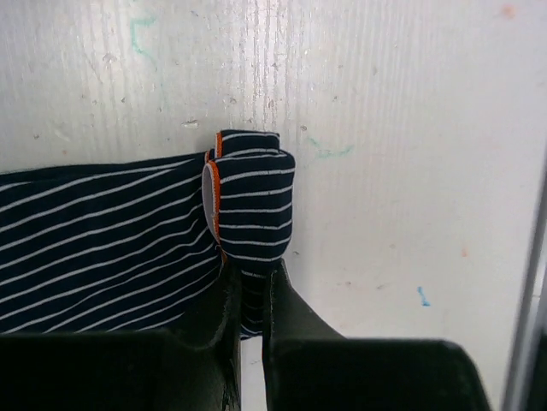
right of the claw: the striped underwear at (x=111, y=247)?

no

